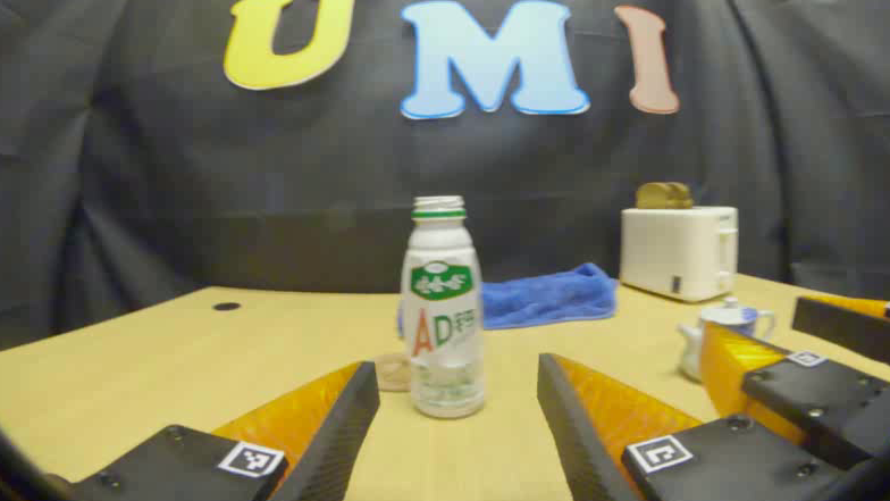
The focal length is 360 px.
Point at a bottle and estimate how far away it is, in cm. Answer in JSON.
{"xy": [439, 311], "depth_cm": 25.9}
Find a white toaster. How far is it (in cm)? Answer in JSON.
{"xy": [677, 255], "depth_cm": 52.4}
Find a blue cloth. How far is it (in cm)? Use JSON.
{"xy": [555, 298], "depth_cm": 50.6}
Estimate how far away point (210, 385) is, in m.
0.28
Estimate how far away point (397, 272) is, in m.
0.72
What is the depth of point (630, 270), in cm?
64.2
